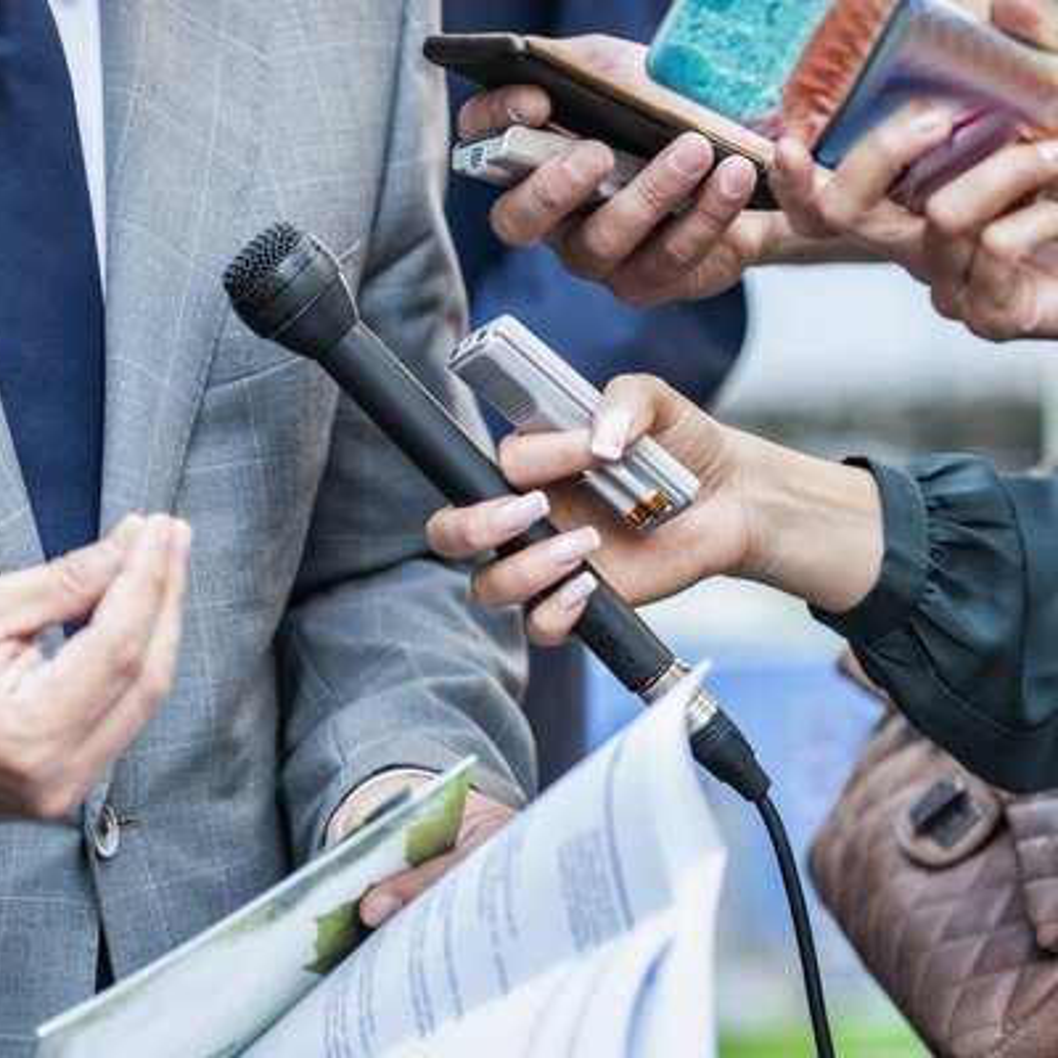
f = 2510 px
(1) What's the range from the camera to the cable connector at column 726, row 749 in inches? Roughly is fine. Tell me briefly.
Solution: Its depth is about 37 inches.
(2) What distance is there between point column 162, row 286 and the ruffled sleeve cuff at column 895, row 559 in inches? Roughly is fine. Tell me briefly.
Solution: My estimate is 13 inches.
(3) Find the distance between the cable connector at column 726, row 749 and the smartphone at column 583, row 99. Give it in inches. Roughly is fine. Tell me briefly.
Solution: Roughly 10 inches in a straight line.
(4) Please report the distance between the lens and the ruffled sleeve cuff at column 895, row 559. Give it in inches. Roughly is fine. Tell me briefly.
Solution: 40 inches, roughly.
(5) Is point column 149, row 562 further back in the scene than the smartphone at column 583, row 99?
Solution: no
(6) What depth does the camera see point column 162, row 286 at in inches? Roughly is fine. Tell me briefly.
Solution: The depth is 41 inches.
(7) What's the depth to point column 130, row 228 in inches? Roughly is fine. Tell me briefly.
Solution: The depth is 41 inches.
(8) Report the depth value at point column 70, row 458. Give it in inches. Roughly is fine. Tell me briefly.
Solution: About 40 inches.
